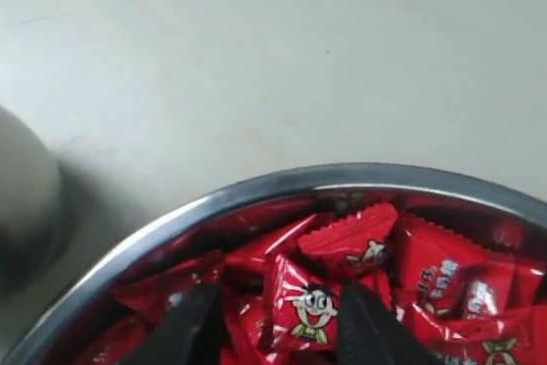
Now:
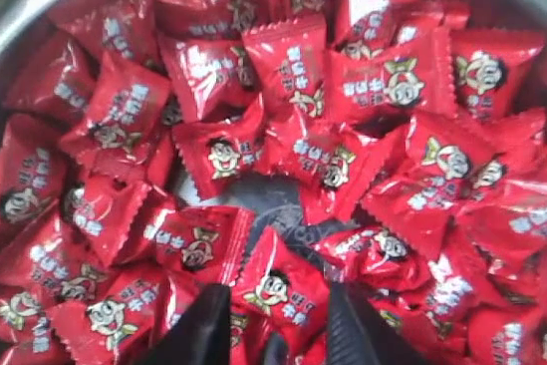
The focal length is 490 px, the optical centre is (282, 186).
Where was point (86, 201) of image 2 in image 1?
out of view
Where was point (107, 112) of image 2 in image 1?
out of view
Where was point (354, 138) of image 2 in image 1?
out of view
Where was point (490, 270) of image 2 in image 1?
out of view
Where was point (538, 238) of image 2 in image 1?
out of view
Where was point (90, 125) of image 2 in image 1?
out of view
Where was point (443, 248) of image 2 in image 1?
out of view
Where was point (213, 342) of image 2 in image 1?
on the gripper
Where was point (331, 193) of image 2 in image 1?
out of view
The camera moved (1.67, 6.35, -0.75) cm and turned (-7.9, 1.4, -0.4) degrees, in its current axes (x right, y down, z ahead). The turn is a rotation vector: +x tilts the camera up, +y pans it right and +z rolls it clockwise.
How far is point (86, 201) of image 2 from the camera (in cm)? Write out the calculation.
Match in image 1: out of view, so can't triangulate
Depth by eye ≈ 16.1 cm
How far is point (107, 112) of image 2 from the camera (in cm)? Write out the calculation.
Match in image 1: out of view, so can't triangulate
Depth by eye ≈ 15.4 cm
